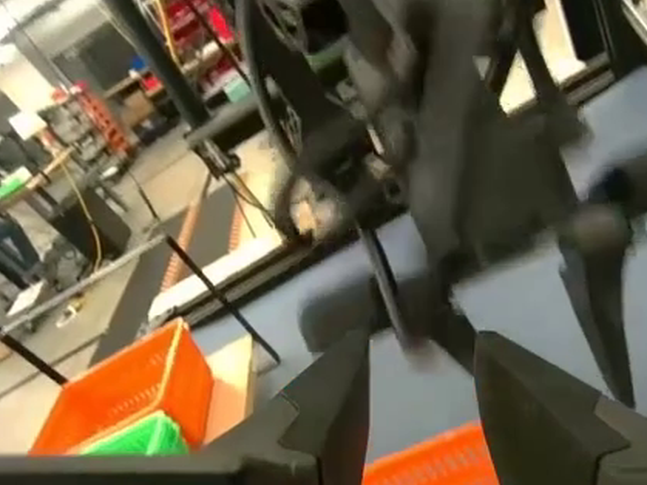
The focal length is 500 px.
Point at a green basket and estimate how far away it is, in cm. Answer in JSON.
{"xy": [149, 437], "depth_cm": 35.4}
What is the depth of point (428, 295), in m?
0.220
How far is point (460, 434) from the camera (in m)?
0.243
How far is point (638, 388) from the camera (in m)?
0.318
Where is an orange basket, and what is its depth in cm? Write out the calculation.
Pixel: (111, 397)
Endpoints: (62, 389), (212, 382)
Size in the image = √((212 - 62)² + (389 - 382)²) = 150 px
Physical size ≈ 14.8 cm
Depth = focal length × physical size / size in the image = 500 × 14.8 / 150 = 49.3 cm
